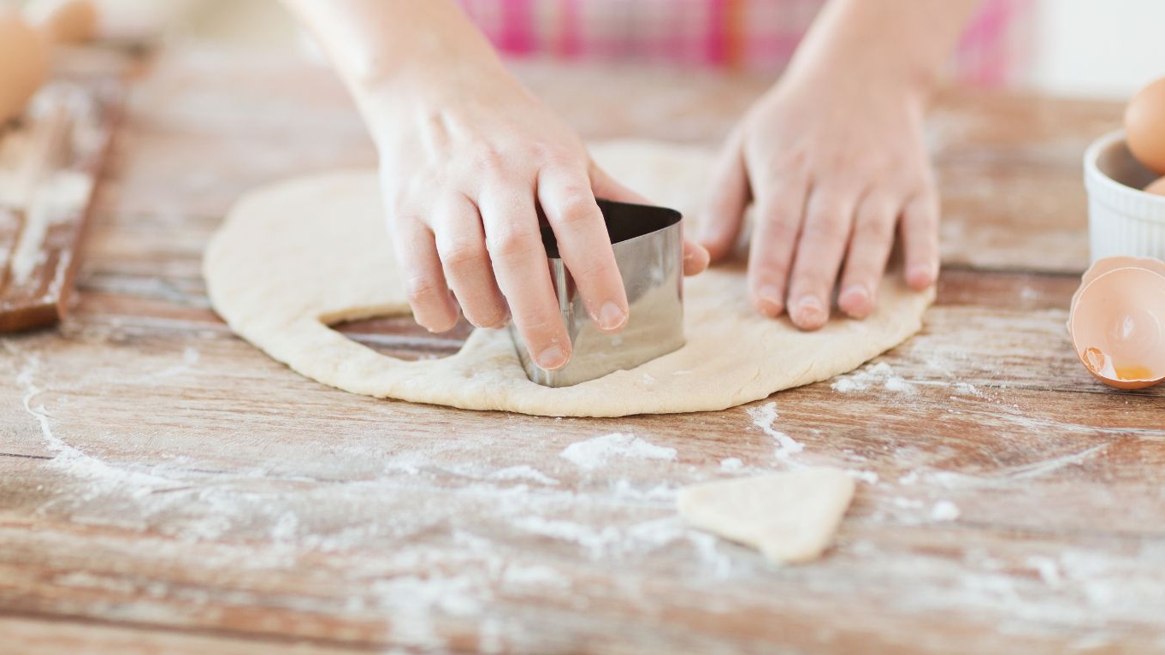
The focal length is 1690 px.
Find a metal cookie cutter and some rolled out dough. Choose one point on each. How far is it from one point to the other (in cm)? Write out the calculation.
Metal cookie cutter: at (642, 292), depth ≈ 71.1 cm
Rolled out dough: at (357, 274), depth ≈ 81.8 cm
Gap in the image plane ≈ 12.7 cm
Depth gap = 81.8 − 71.1 = 10.7 cm
Total distance = √(gap in the image plane² + depth gap²) = √(12.7² + 10.7²) = 16.6 cm
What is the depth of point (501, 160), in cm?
71.8
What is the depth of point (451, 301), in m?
0.72
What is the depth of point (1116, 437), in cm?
67.5
